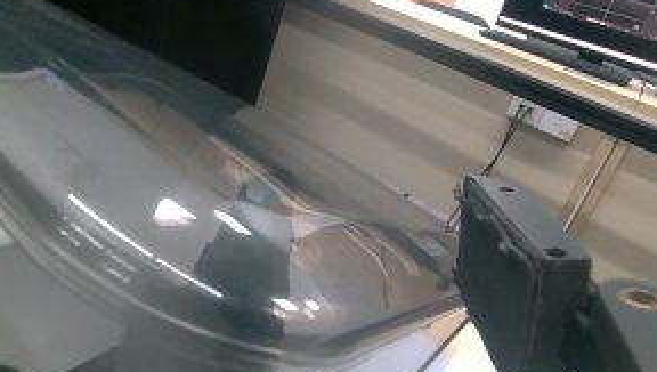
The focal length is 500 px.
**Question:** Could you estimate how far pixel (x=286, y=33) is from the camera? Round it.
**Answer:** 1.7 m

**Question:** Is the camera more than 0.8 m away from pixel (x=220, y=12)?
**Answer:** yes

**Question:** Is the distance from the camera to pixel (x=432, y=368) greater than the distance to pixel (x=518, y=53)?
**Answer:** no

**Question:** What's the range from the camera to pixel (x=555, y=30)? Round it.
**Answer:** 1.5 m

